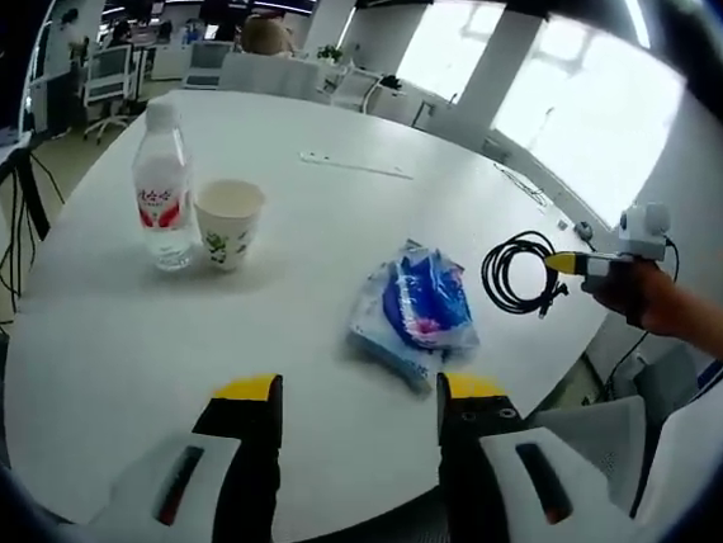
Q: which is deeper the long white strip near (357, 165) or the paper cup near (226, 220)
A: the long white strip
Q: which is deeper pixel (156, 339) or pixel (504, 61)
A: pixel (504, 61)
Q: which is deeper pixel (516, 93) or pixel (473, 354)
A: pixel (516, 93)
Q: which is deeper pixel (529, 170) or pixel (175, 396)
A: pixel (529, 170)
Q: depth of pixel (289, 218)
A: ~14.5 inches
